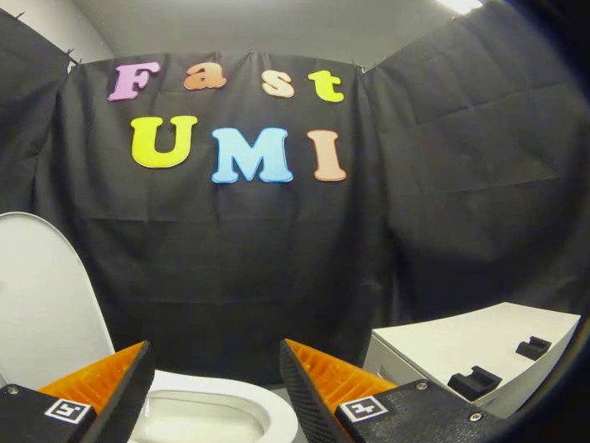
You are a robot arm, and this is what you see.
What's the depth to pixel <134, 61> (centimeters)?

Approximately 106.0 cm

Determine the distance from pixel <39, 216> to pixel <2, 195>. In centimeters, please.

Approximately 23.0 cm

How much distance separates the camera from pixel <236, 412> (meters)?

Approximately 0.423 m

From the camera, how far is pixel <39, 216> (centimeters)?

Approximately 82.3 cm

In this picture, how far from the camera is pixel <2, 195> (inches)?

Approximately 24.9 in

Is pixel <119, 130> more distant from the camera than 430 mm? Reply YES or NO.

YES

